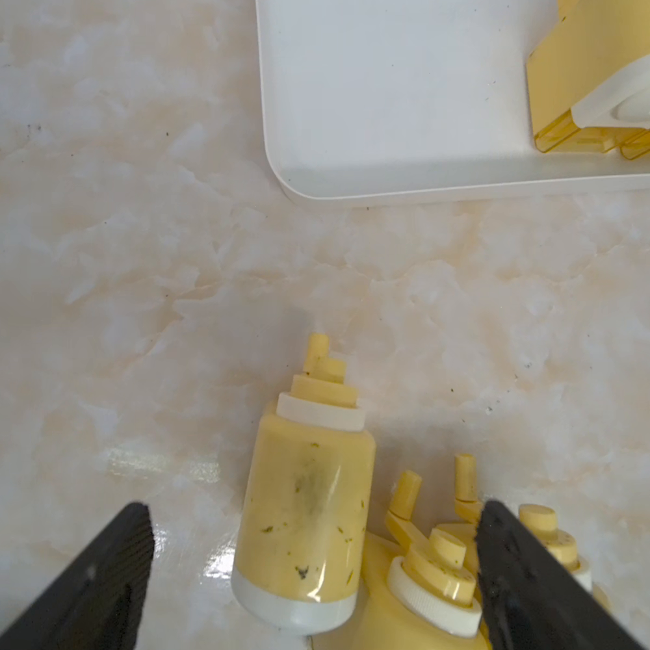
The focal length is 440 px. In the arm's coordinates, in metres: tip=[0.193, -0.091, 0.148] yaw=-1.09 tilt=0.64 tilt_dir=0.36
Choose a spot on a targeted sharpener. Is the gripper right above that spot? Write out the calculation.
Targeted sharpener: pixel (300, 541)
Where the gripper would land: (301, 464)
Error right in the picture ≈ 0.000 m
Error up in the picture ≈ -0.022 m
Picture right, in the arm's axes = (cos(yaw), sin(yaw)) = (cos(-1.09), sin(-1.09)) = (0.462, -0.887)
Picture up, in the arm's axes = (-sin(yaw), cos(yaw)) = (0.887, 0.462)
Move = error right * picture right + error up * picture up = 0.000 * (0.462, -0.887) + (-0.022) * (0.887, 0.462) = (-0.020, -0.010) m
Goal = tip + move = (0.193, -0.091) + (-0.020, -0.010) = (0.173, -0.101) m
Distance to move = sqrt((-0.020)^2 + (-0.010)^2) = 0.022 m
Lined up (within 0.02 m)? 0.022 >= 0.02, so no
